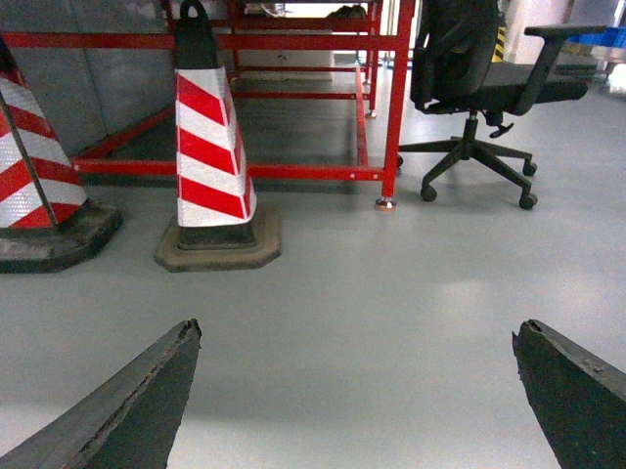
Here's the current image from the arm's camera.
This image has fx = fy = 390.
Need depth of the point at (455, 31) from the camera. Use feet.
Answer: Close to 4.2 ft.
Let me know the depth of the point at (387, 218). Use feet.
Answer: Depth: 4.5 ft.
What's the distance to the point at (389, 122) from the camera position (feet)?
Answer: The depth is 4.2 ft.
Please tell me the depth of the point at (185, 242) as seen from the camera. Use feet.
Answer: Close to 3.8 ft.
